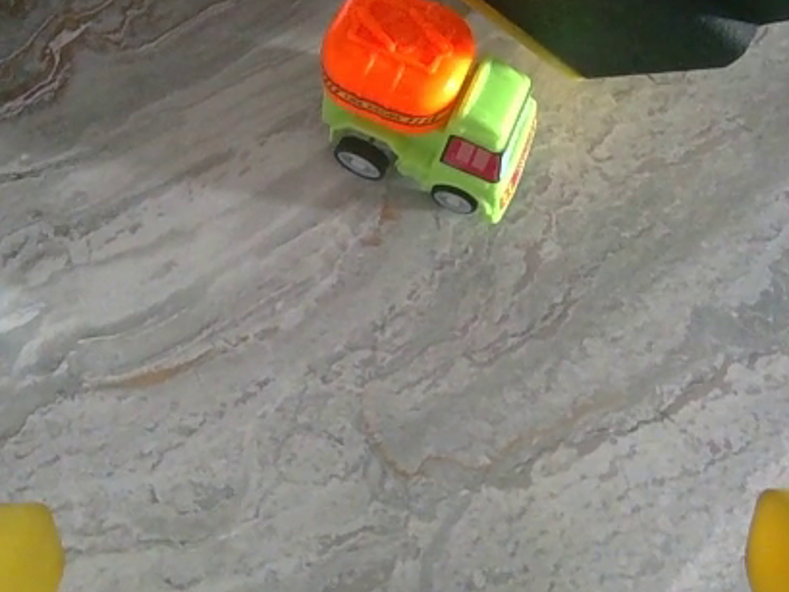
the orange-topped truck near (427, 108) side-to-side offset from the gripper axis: right 6mm
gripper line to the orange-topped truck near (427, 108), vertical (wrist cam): up 33mm
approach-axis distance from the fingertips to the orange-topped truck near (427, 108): 78mm
